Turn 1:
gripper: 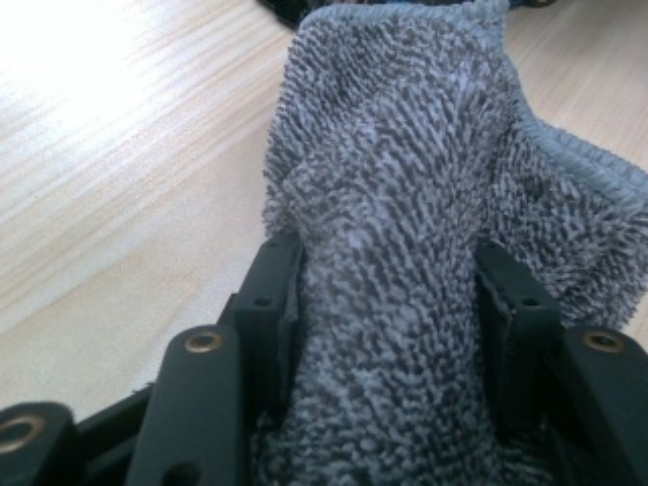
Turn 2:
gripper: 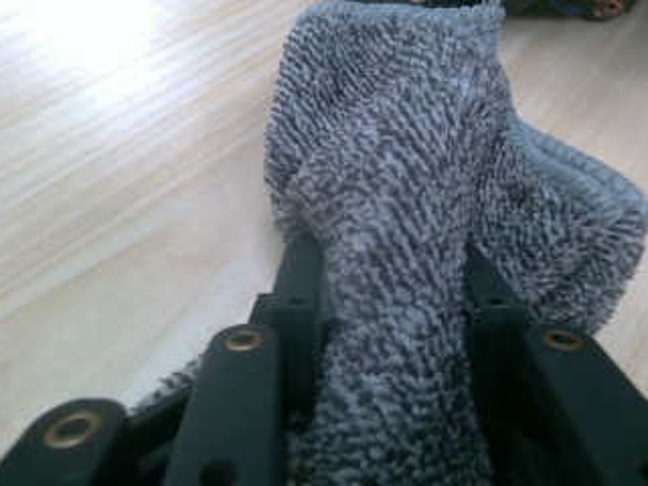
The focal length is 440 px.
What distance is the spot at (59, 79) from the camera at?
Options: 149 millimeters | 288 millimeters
149 millimeters
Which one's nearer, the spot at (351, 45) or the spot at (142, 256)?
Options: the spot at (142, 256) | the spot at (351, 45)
the spot at (351, 45)
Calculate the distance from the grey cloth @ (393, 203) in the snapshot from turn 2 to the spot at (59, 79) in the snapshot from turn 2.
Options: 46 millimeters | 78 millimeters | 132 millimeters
132 millimeters
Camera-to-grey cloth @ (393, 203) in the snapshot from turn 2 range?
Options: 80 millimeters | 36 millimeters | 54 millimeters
80 millimeters
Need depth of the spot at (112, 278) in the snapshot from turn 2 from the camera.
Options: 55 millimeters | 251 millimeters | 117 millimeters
117 millimeters
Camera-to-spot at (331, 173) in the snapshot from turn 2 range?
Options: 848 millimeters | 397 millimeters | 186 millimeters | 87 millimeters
87 millimeters
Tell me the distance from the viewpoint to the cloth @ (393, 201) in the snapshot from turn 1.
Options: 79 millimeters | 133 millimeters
79 millimeters
